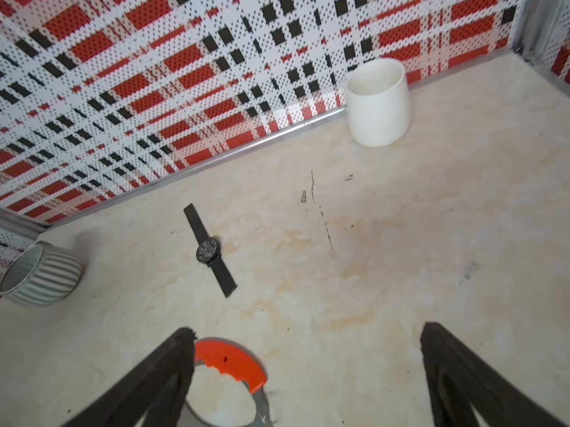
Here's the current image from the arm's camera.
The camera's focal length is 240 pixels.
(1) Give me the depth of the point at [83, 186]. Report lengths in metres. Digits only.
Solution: 0.658
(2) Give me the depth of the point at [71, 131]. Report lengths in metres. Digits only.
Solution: 0.534
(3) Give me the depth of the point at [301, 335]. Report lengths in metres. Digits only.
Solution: 0.284
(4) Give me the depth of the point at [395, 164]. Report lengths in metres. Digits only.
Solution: 0.342
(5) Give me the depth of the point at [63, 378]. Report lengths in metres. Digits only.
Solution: 0.406
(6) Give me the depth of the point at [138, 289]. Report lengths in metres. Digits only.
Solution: 0.438
